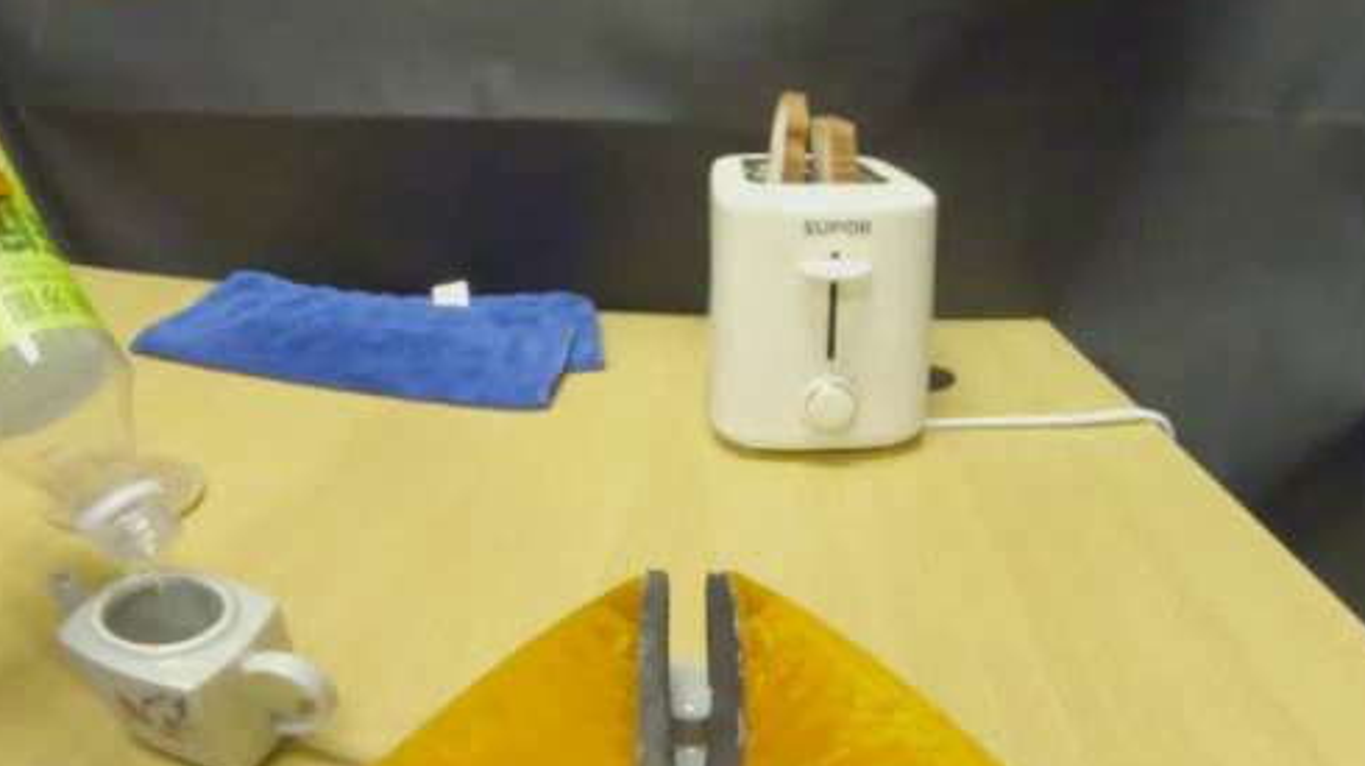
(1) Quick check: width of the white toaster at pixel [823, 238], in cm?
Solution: 12.3 centimeters.
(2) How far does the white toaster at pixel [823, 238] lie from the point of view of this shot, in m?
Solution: 0.477 meters.
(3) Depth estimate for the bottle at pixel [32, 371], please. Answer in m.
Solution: 0.199 meters.
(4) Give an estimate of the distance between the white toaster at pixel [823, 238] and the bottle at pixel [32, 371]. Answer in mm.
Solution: 377 millimeters.
